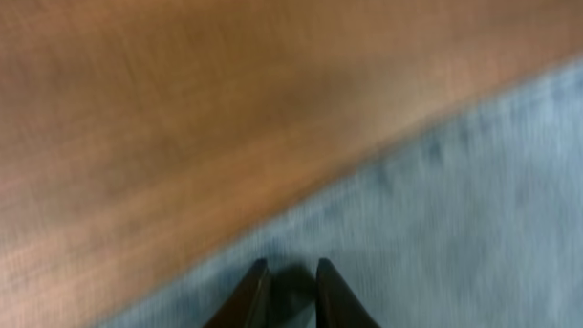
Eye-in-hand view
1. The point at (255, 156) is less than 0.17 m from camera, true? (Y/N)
Y.
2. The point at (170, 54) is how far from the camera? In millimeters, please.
The point at (170, 54) sits about 103 mm away.
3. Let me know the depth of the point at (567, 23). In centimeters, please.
The depth is 15.0 cm.
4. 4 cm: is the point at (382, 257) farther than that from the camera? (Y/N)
Y.
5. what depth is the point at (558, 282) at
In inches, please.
The depth is 5.0 in.
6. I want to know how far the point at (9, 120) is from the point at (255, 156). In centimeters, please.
About 7.2 cm apart.
